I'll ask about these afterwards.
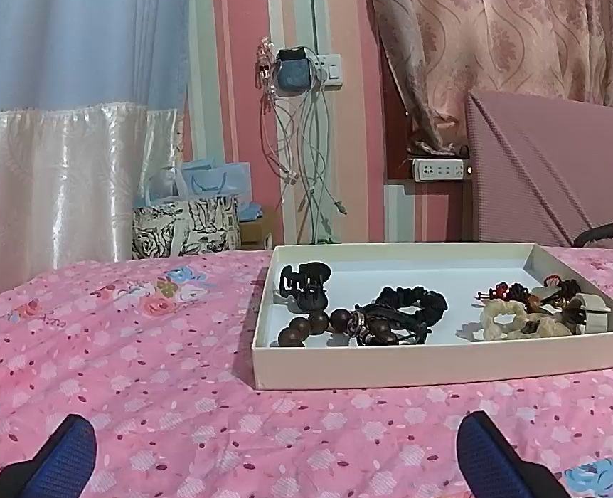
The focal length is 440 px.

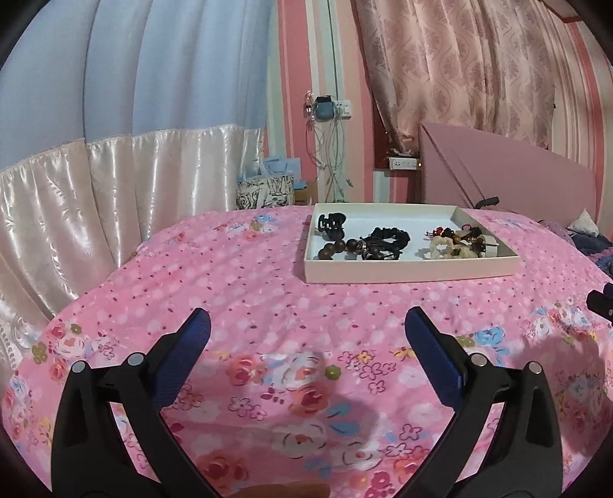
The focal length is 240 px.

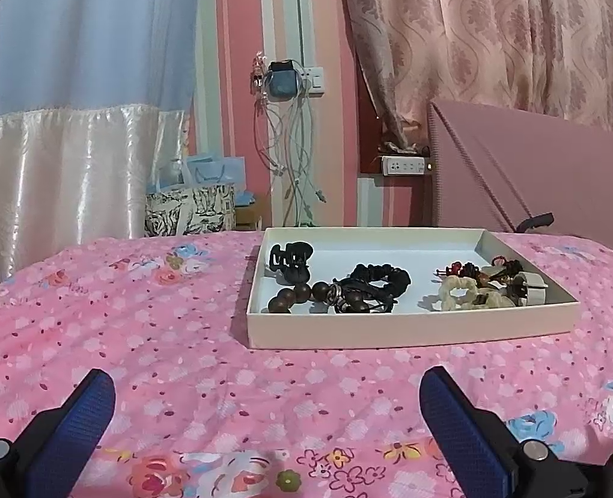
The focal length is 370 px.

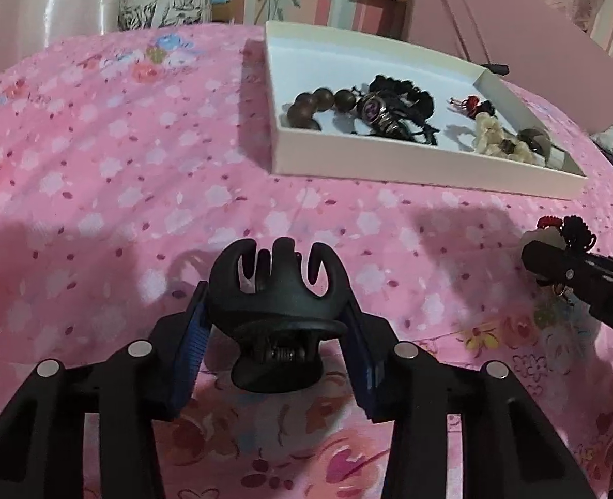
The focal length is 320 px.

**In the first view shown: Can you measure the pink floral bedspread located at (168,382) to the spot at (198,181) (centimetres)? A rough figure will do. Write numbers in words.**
Eighty-eight centimetres.

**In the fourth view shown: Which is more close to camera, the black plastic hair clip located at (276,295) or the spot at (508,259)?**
The black plastic hair clip located at (276,295).

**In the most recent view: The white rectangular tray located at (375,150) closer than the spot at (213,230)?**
No.

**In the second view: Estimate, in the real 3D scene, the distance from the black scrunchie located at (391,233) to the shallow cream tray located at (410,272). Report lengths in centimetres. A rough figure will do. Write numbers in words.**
Twelve centimetres.

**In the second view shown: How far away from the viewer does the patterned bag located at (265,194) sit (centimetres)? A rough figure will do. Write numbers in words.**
Seventy-nine centimetres.

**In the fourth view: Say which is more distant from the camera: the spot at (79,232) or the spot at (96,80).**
The spot at (96,80).

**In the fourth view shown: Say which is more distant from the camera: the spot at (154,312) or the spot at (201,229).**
The spot at (201,229).

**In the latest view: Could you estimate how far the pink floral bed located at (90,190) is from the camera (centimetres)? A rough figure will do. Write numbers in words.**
Fifteen centimetres.

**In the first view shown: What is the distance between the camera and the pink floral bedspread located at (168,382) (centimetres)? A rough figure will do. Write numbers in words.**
Thirty centimetres.

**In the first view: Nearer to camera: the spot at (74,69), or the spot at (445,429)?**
The spot at (445,429).

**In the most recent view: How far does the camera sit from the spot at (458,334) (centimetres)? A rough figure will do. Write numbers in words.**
Fourteen centimetres.

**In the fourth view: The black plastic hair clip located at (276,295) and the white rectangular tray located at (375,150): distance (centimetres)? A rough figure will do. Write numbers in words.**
Twelve centimetres.

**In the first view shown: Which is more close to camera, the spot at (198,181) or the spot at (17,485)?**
The spot at (17,485).

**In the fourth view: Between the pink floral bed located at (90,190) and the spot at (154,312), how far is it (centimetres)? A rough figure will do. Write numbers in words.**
Nine centimetres.

